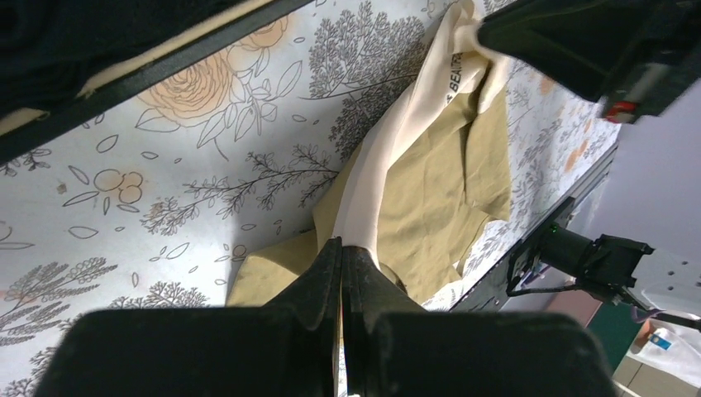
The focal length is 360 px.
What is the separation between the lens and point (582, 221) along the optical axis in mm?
733

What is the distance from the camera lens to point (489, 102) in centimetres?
27.2

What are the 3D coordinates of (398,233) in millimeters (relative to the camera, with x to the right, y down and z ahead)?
(36, 25, 279)

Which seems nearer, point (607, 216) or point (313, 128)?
point (313, 128)

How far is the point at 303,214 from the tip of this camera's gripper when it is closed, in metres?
0.067

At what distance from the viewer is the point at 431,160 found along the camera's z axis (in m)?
0.275

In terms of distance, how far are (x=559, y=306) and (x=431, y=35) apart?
795 millimetres

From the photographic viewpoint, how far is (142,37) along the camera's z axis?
0.079 meters

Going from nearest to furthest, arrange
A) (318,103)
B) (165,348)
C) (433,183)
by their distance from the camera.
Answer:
(165,348), (318,103), (433,183)

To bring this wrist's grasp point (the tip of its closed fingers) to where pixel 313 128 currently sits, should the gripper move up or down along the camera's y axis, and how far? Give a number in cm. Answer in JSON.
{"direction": "up", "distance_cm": 5.8}

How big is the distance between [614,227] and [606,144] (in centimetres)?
25.6

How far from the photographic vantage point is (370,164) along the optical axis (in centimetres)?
17.5

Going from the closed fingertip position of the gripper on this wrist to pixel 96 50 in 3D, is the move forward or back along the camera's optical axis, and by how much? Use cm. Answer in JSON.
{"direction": "back", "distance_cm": 7.9}

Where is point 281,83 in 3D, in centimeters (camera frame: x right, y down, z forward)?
(-3.4, -5.7, 17.0)

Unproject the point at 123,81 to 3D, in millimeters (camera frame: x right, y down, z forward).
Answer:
(-57, -30, 87)

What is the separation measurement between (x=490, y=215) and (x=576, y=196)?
0.362 meters

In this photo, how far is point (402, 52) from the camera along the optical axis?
21.5 centimetres

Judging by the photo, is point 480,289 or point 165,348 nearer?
point 165,348

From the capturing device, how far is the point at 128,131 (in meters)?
0.134

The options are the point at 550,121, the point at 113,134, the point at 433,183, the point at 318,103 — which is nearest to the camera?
the point at 113,134

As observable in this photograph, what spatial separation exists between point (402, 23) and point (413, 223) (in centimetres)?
14.9

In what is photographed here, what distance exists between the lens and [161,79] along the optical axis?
9.3 cm

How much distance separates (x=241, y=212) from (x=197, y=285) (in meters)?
0.044

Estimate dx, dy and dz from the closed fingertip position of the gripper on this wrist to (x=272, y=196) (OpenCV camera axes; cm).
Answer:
(-4.1, -2.2, 4.2)

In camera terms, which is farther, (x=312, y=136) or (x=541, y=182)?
(x=541, y=182)

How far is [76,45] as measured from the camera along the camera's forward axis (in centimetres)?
6.4

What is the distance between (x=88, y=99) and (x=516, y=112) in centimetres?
35.2
